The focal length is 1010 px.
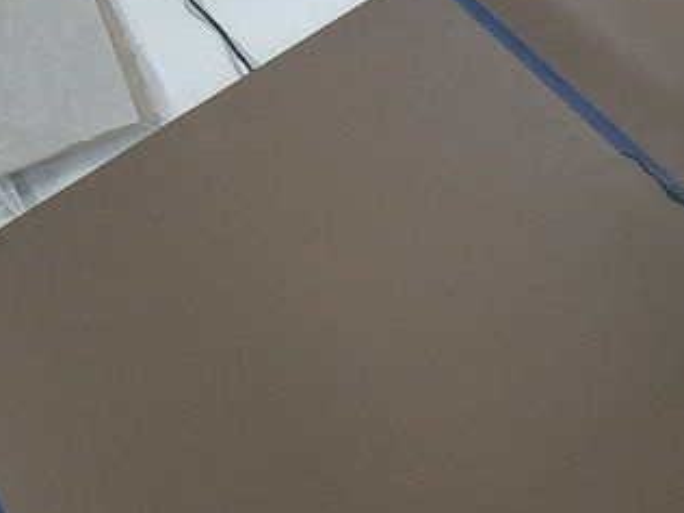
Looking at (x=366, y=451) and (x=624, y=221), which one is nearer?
(x=366, y=451)

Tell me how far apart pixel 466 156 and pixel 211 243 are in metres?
0.159

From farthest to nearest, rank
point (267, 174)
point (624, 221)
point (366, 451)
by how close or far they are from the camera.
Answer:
point (267, 174) > point (624, 221) > point (366, 451)

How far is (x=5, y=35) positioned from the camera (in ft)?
2.778

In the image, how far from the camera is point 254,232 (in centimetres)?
59.4

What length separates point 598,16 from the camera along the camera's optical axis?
634mm

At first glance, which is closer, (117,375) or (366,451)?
(366,451)

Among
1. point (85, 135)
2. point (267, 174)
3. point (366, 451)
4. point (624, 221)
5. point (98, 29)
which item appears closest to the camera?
point (366, 451)

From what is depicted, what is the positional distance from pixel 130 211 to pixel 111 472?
16.5 centimetres

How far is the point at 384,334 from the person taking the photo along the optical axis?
0.547 metres

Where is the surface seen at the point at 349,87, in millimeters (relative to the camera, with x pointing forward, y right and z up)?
(637, 5, 105)

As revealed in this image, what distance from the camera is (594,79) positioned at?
0.610 metres

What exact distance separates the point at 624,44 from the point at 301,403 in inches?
11.67

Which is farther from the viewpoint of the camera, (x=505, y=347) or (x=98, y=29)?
(x=98, y=29)

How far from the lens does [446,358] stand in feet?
1.749

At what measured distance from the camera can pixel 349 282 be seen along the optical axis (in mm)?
567

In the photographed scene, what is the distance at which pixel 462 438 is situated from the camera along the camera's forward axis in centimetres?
50.9

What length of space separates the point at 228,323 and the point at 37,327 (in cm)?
11.3

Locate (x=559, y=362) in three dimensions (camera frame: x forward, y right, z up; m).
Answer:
(0.521, 0.114, -0.055)

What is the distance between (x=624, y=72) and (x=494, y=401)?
8.90 inches

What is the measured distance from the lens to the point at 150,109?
782 mm

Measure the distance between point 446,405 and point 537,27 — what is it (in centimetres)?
25.9

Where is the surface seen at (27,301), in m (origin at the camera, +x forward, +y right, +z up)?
(0.596, -0.184, -0.027)
